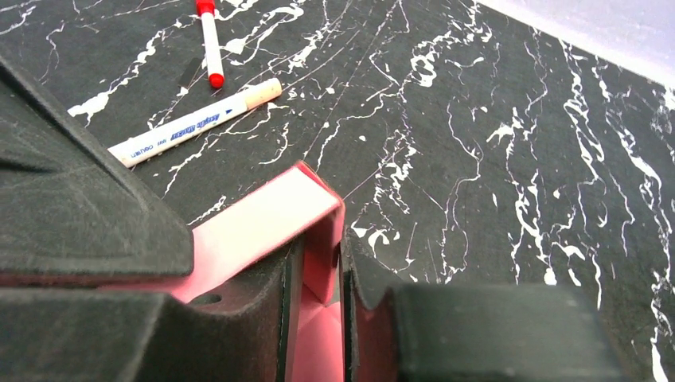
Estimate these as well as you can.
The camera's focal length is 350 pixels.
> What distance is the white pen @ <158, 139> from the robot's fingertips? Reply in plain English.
The distance from the fingertips to the white pen @ <158, 139> is 11.1 centimetres.
